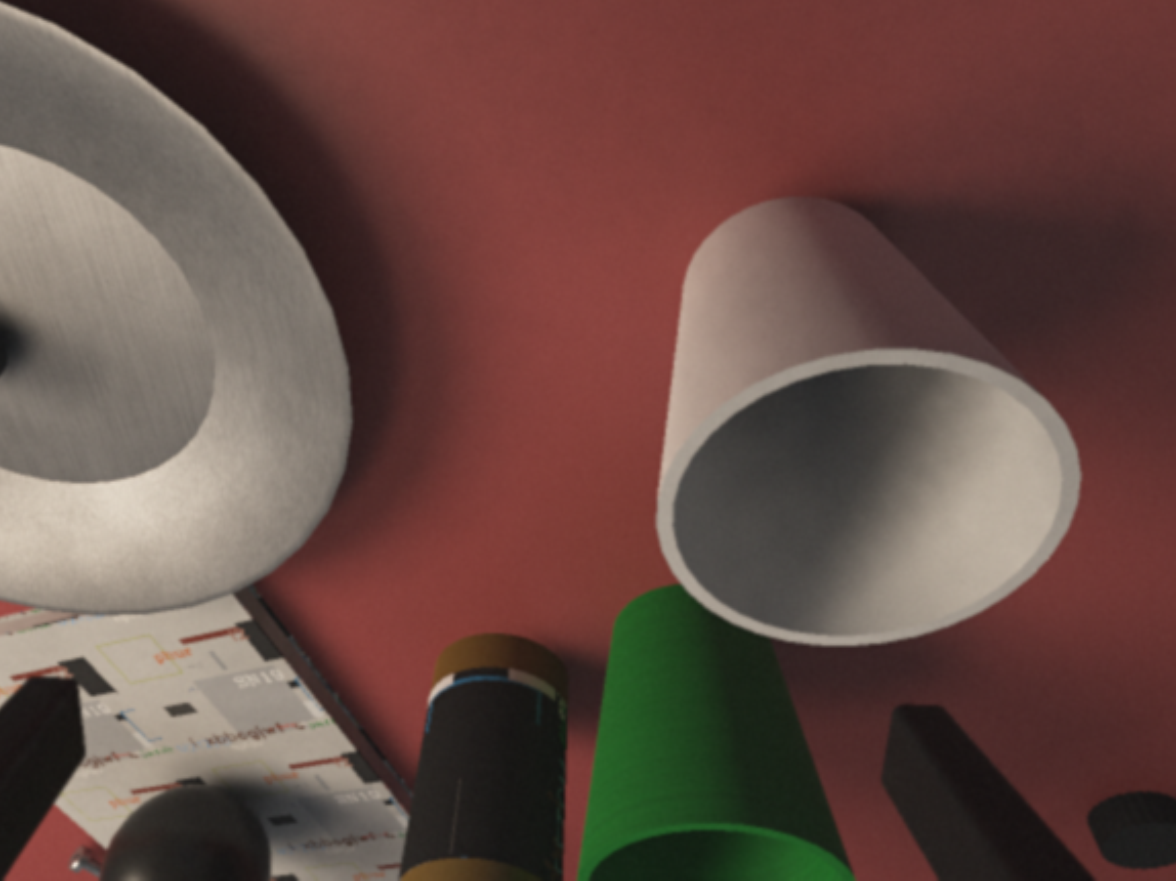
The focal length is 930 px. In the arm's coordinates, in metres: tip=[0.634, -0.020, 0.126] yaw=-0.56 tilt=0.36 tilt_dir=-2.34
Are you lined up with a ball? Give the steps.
Ball: pixel (189, 838)
Where the gripper would land: (546, 165)
Error right in the picture: about -0.120 m
Error up in the picture: about -0.257 m
Picture right, in the arm's axes = (cos(yaw), sin(yaw)) = (cos(-0.56), sin(-0.56)) = (0.847, -0.531)
Picture up, in the arm's axes = (-sin(yaw), cos(yaw)) = (0.531, 0.847)
Move = error right * picture right + error up * picture up = -0.120 * (0.847, -0.531) + (-0.257) * (0.531, 0.847) = (-0.238, -0.154) m
Target = tip + move = (0.634, -0.020) + (-0.238, -0.154) = (0.396, -0.174) m
Distance to move = sqrt((-0.238)^2 + (-0.154)^2) = 0.283 m
Lined up (within 0.02 m)? 0.283 >= 0.02, so no
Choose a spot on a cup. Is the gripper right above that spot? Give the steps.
Cup: pixel (853, 451)
Where the gripper would land: (546, 165)
Error right in the picture: about 0.079 m
Error up in the picture: about -0.054 m
Picture right, in the arm's axes = (cos(yaw), sin(yaw)) = (cos(-0.56), sin(-0.56)) = (0.847, -0.531)
Picture up, in the arm's axes = (-sin(yaw), cos(yaw)) = (0.531, 0.847)
Move = error right * picture right + error up * picture up = 0.079 * (0.847, -0.531) + (-0.054) * (0.531, 0.847) = (0.038, -0.088) m
Target = tip + move = (0.634, -0.020) + (0.038, -0.088) = (0.672, -0.108) m
Distance to move = sqrt(0.038^2 + (-0.088)^2) = 0.096 m
Lined up (within 0.02 m)? 0.096 >= 0.02, so no
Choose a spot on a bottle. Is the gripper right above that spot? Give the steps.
Bottle: pixel (490, 765)
Where the gripper would land: (546, 165)
Error right in the picture: about -0.006 m
Error up in the picture: about -0.177 m
Picture right, in the arm's axes = (cos(yaw), sin(yaw)) = (cos(-0.56), sin(-0.56)) = (0.847, -0.531)
Picture up, in the arm's axes = (-sin(yaw), cos(yaw)) = (0.531, 0.847)
Move = error right * picture right + error up * picture up = -0.006 * (0.847, -0.531) + (-0.177) * (0.531, 0.847) = (-0.099, -0.147) m
Target = tip + move = (0.634, -0.020) + (-0.099, -0.147) = (0.535, -0.167) m
Distance to move = sqrt((-0.099)^2 + (-0.147)^2) = 0.177 m
Lined up (within 0.02 m)? 0.177 >= 0.02, so no
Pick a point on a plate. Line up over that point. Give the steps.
Plate: pixel (5, 210)
Where the gripper would land: (546, 165)
Error right in the picture: about -0.144 m
Error up in the picture: about -0.018 m
Picture right, in the arm's axes = (cos(yaw), sin(yaw)) = (cos(-0.56), sin(-0.56)) = (0.847, -0.531)
Picture up, in the arm's axes = (-sin(yaw), cos(yaw)) = (0.531, 0.847)
Move = error right * picture right + error up * picture up = -0.144 * (0.847, -0.531) + (-0.018) * (0.531, 0.847) = (-0.132, 0.061) m
Target = tip + move = (0.634, -0.020) + (-0.132, 0.061) = (0.502, 0.041) m
Distance to move = sqrt((-0.132)^2 + 0.061^2) = 0.145 m
Lined up already (within 0.02 m)? 0.145 >= 0.02, so no
